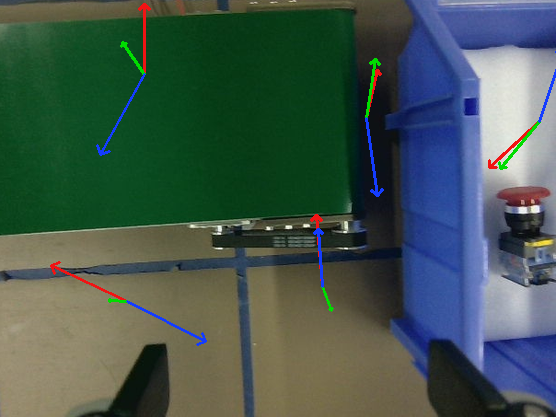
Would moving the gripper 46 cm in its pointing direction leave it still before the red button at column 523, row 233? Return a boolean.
false
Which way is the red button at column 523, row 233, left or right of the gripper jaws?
Right, no doubt.
